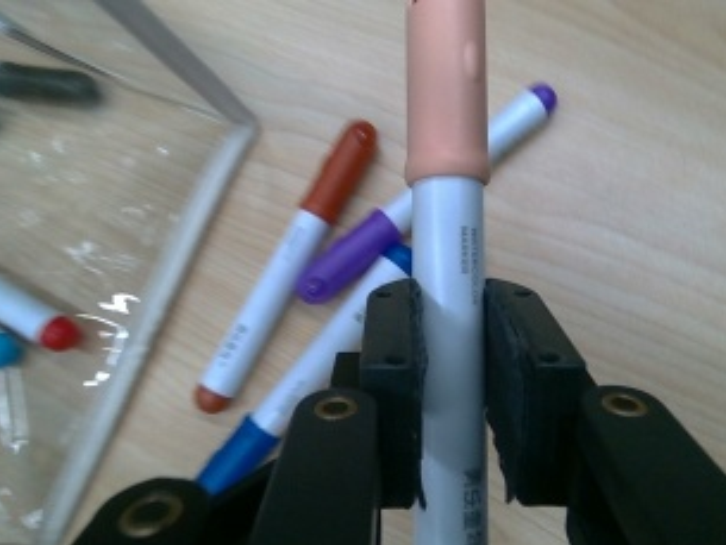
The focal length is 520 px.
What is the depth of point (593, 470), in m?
0.067
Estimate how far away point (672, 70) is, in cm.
22.8
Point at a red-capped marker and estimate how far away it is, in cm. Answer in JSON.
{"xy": [296, 251], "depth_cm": 21.0}
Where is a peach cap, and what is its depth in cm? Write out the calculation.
Location: (446, 108)
Edge pixels: (408, 92), (486, 92)
Span in the image = 486 - 408 = 78 px
Real span ≈ 1.7 cm
Distance from the camera = focal length * real span / span in the image = 520 * 1.7 / 78 = 11.3 cm
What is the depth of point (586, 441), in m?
0.069
